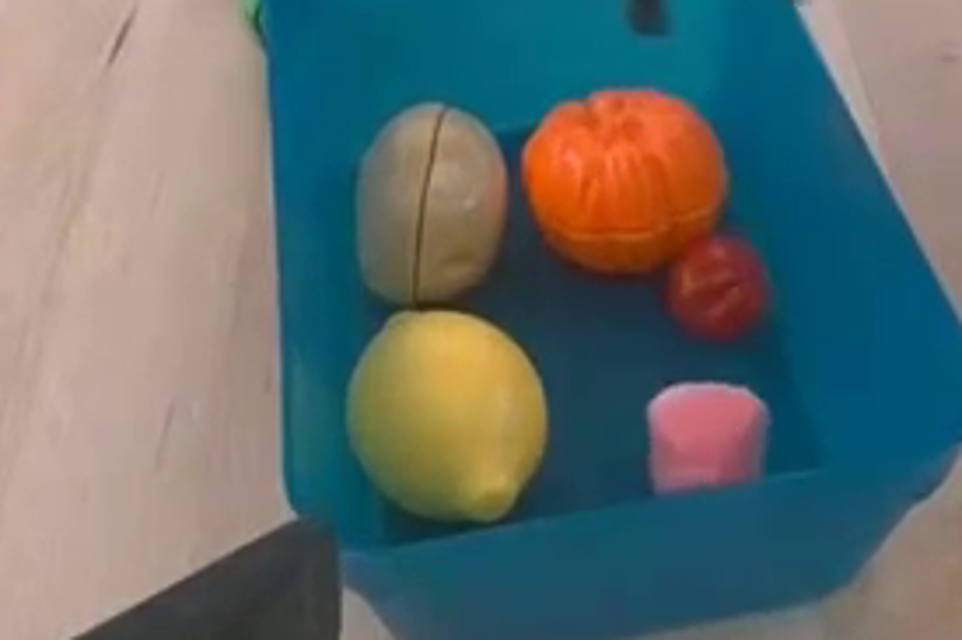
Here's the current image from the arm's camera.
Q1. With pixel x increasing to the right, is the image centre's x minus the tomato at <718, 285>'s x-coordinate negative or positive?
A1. Negative.

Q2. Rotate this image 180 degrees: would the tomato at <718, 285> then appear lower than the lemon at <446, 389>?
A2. Yes.

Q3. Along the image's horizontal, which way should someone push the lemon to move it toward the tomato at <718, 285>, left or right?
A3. Right.

